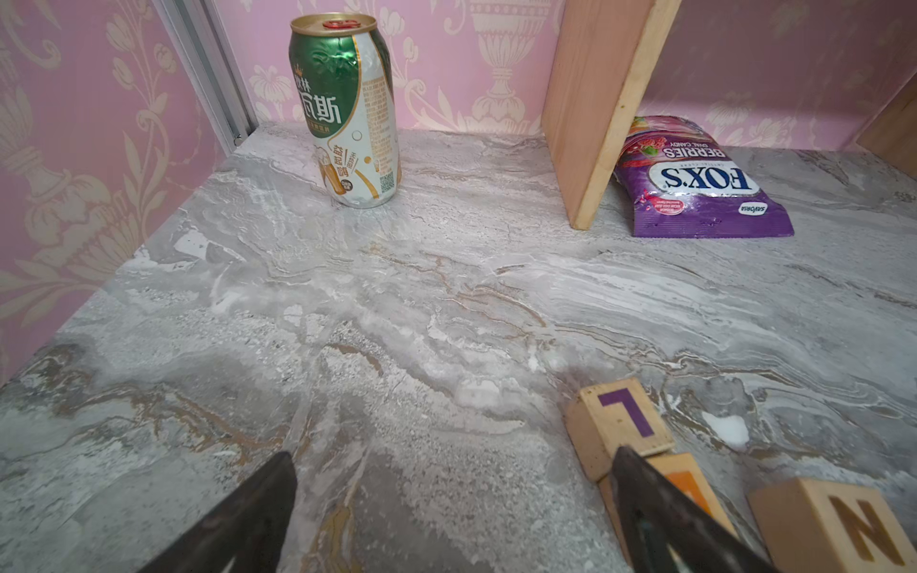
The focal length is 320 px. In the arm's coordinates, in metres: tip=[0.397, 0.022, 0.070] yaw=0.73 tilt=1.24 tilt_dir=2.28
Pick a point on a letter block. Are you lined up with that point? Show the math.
Letter block: pixel (609, 419)
Where the gripper would land if lowered vertically: (448, 512)
Error right in the image ≈ 0.067 m
Error up in the image ≈ 0.026 m
Image right, in the arm's axes = (cos(yaw), sin(yaw)) = (cos(0.73), sin(0.73)) = (0.745, 0.667)
Image up, in the arm's axes = (-sin(yaw), cos(yaw)) = (-0.667, 0.745)
Move = error right × image right + error up × image up = 0.067 × (0.745, 0.667) + 0.026 × (-0.667, 0.745) = (0.033, 0.064) m
New position = tip + move = (0.397, 0.022) + (0.033, 0.064) = (0.430, 0.086) m
Distance to move = √(0.033² + 0.064²) = 0.072 m
Lined up (within 0.02 m)? 0.072 ≥ 0.02, so no
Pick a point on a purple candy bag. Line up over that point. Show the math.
Purple candy bag: pixel (695, 196)
Where the gripper would land if lowered vertically: (448, 512)
Error right in the image ≈ 0.198 m
Error up in the image ≈ 0.199 m
Image right, in the arm's axes = (cos(yaw), sin(yaw)) = (cos(0.73), sin(0.73)) = (0.745, 0.667)
Image up, in the arm's axes = (-sin(yaw), cos(yaw)) = (-0.667, 0.745)
Move = error right × image right + error up × image up = 0.198 × (0.745, 0.667) + 0.199 × (-0.667, 0.745) = (0.015, 0.280) m
New position = tip + move = (0.397, 0.022) + (0.015, 0.280) = (0.412, 0.302) m
Distance to move = √(0.015² + 0.280²) = 0.280 m
Lined up before the move (within 0.02 m)? 0.280 ≥ 0.02, so no
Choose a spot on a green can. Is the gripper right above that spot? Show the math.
Green can: pixel (339, 52)
Where the gripper would land if lowered vertically: (448, 512)
Error right in the image ≈ -0.072 m
Error up in the image ≈ 0.199 m
Image right, in the arm's axes = (cos(yaw), sin(yaw)) = (cos(0.73), sin(0.73)) = (0.745, 0.667)
Image up, in the arm's axes = (-sin(yaw), cos(yaw)) = (-0.667, 0.745)
Move = error right × image right + error up × image up = -0.072 × (0.745, 0.667) + 0.199 × (-0.667, 0.745) = (-0.186, 0.100) m
New position = tip + move = (0.397, 0.022) + (-0.186, 0.100) = (0.211, 0.122) m
Distance to move = √((-0.186)² + 0.100²) = 0.211 m
Lined up (within 0.02 m)? 0.211 ≥ 0.02, so no
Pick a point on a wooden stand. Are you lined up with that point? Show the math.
Wooden stand: pixel (613, 32)
Where the gripper would land if lowered vertically: (448, 512)
Error right in the image ≈ 0.101 m
Error up in the image ≈ 0.226 m
Image right, in the arm's axes = (cos(yaw), sin(yaw)) = (cos(0.73), sin(0.73)) = (0.745, 0.667)
Image up, in the arm's axes = (-sin(yaw), cos(yaw)) = (-0.667, 0.745)
Move = error right × image right + error up × image up = 0.101 × (0.745, 0.667) + 0.226 × (-0.667, 0.745) = (-0.075, 0.236) m
New position = tip + move = (0.397, 0.022) + (-0.075, 0.236) = (0.322, 0.258) m
Distance to move = √((-0.075)² + 0.236²) = 0.248 m
Lined up (within 0.02 m)? 0.248 ≥ 0.02, so no
